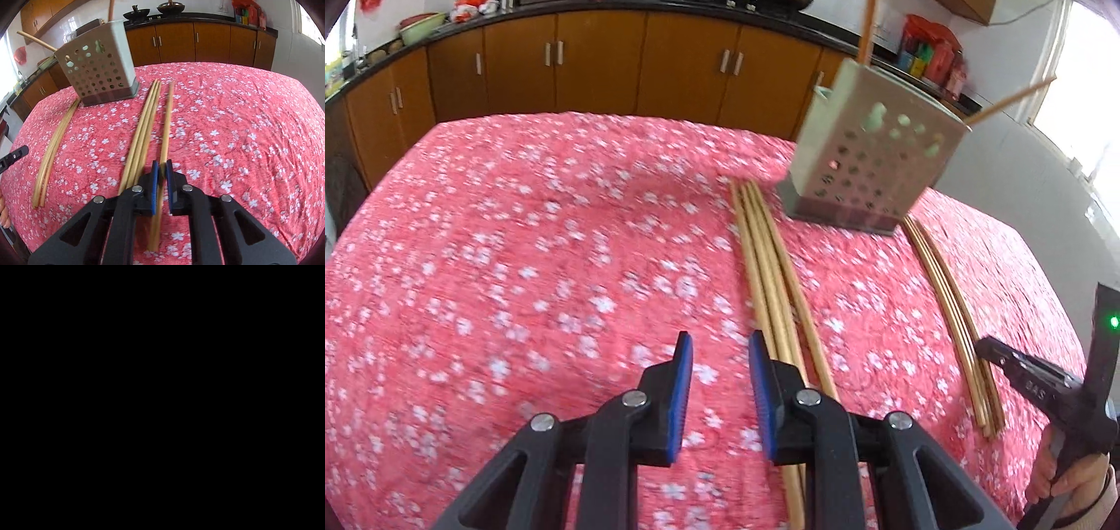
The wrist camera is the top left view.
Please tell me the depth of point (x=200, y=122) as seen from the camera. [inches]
6.4
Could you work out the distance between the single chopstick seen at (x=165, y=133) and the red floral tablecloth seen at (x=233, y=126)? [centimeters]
9.3
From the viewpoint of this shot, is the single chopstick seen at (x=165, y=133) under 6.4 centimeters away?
no
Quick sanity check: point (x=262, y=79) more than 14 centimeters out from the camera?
yes
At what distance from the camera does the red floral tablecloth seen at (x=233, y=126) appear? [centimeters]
15.0
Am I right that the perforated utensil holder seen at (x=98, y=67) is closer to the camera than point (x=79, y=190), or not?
no
